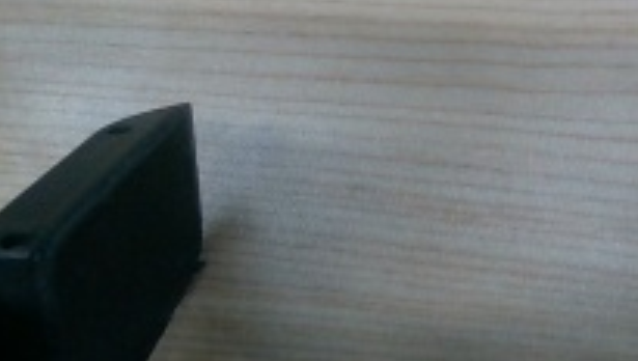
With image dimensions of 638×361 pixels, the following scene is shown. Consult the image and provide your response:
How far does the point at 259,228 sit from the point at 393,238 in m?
0.020

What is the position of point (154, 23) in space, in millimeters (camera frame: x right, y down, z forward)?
(-29, -28, 122)

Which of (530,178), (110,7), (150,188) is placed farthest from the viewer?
(110,7)

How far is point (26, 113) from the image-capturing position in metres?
0.118

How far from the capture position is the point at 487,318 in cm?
9.6

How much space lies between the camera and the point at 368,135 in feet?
0.356

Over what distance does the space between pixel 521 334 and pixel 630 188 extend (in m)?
0.028

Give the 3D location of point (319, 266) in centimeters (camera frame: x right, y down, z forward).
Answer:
(0.0, 1.2, 10.2)

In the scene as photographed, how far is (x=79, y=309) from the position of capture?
67 mm

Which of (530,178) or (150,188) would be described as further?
(530,178)

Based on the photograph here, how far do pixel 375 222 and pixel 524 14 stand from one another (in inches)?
1.81

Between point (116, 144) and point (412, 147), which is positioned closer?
point (116, 144)

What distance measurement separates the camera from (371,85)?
0.112 metres

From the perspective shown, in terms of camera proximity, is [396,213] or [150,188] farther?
[396,213]

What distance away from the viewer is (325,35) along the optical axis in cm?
11.7

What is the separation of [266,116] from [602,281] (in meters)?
0.058

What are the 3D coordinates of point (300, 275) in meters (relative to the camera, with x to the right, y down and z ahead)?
(-0.002, 0.014, 0.101)

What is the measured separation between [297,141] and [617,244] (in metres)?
0.052

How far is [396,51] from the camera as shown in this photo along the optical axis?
0.373 feet

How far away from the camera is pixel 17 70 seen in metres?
0.121

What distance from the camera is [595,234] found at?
0.098 m

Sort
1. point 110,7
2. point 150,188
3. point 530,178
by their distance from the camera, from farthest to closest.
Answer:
1. point 110,7
2. point 530,178
3. point 150,188
